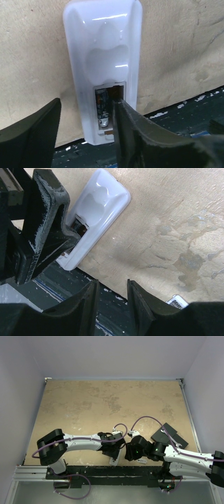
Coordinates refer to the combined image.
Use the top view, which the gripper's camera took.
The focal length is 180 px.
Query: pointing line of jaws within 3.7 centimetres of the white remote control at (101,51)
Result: No.
